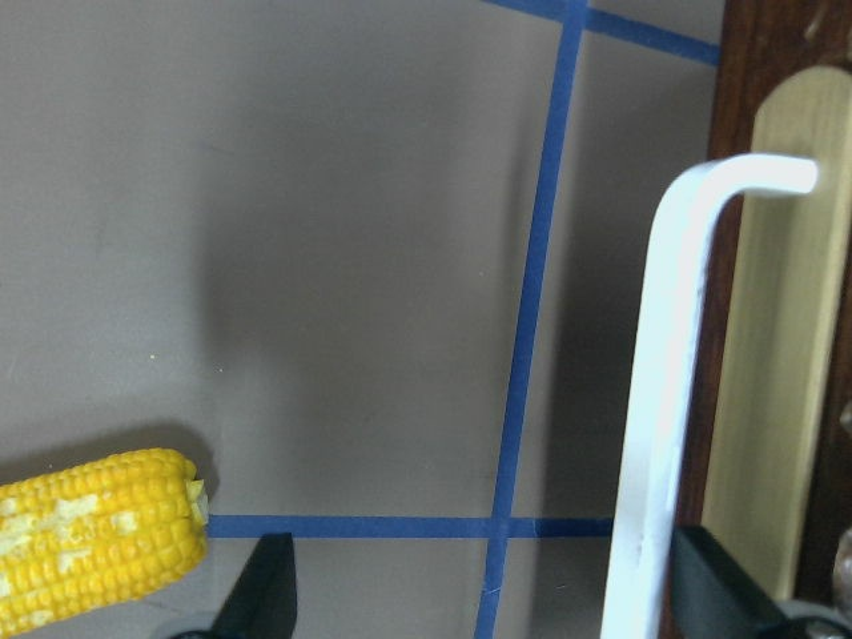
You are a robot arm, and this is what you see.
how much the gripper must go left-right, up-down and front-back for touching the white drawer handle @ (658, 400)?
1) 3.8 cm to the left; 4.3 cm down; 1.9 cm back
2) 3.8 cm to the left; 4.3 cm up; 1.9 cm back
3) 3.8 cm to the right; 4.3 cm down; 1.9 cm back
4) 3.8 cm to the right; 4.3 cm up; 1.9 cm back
4
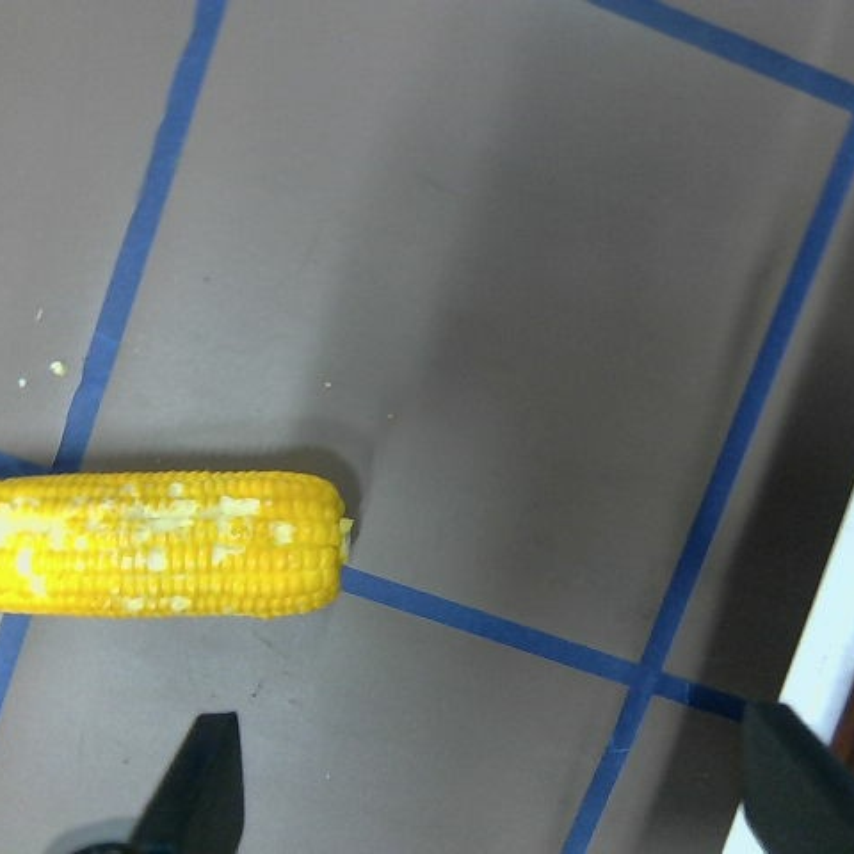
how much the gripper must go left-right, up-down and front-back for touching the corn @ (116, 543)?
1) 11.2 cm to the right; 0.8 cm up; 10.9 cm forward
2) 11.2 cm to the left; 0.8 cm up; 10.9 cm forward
2
